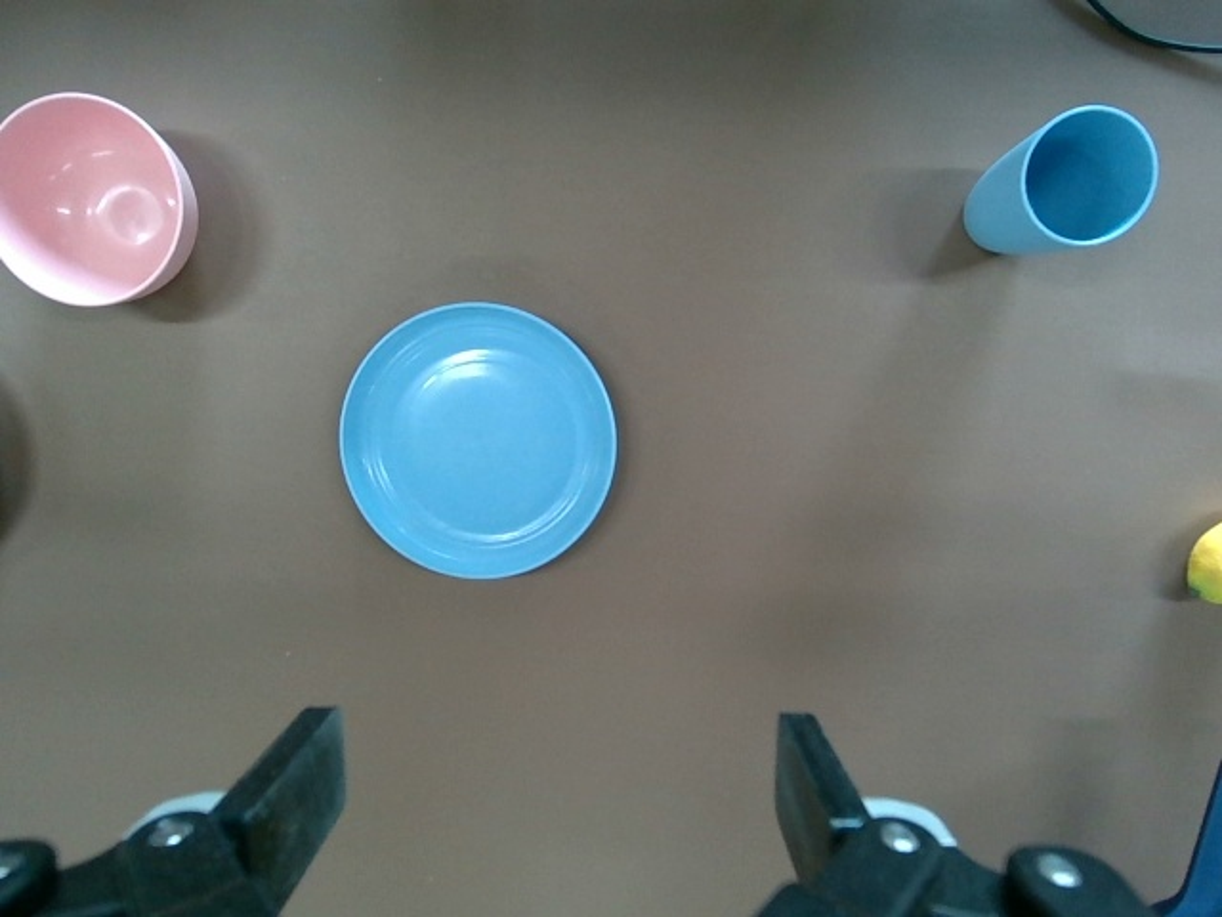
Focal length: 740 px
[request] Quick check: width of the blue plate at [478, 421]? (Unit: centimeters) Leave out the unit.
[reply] 20.1
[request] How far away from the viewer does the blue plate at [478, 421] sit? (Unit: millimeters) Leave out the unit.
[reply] 547
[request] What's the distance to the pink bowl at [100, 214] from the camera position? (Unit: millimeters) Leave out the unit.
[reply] 527
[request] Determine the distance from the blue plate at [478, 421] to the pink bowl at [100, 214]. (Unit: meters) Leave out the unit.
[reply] 0.308
